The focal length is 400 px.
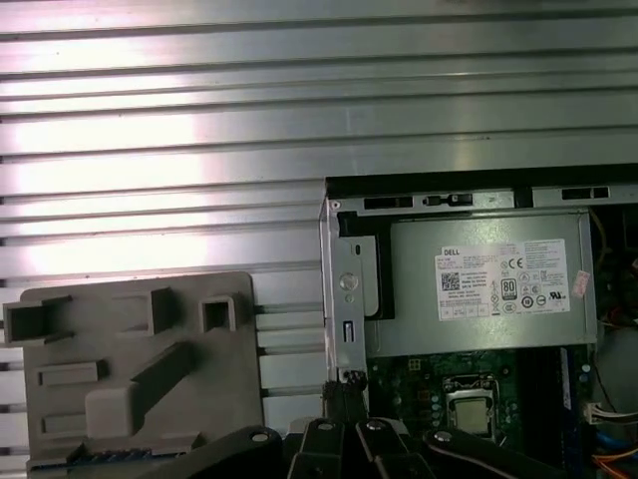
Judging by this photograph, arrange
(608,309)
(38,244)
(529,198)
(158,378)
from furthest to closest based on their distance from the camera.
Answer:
1. (38,244)
2. (608,309)
3. (158,378)
4. (529,198)

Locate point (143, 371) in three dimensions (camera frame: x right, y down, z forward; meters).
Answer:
(-0.122, 0.088, 0.271)

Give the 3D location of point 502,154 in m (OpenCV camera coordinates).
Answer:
(0.181, -0.089, 0.387)

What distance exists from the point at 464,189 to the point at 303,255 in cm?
19.3

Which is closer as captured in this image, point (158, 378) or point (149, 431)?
point (158, 378)

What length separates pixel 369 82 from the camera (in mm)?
385

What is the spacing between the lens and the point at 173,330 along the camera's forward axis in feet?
1.211

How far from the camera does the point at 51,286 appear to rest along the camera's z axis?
375 mm

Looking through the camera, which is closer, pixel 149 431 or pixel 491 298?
pixel 491 298

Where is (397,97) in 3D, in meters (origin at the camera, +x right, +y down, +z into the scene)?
(0.077, -0.144, 0.386)

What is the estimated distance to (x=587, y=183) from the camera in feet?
0.718

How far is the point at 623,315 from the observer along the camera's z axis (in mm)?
331

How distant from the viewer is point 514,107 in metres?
0.389

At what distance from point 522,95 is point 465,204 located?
24.6 cm

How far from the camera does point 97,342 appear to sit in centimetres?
36.6

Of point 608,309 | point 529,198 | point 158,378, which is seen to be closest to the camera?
point 529,198

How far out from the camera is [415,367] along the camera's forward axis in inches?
13.95

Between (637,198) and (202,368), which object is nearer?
(637,198)

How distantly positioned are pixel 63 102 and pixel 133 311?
21.5cm

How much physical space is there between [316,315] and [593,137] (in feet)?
1.076

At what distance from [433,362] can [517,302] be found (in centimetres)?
15.8

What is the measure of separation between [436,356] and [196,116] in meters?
0.322

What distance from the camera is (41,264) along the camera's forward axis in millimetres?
375
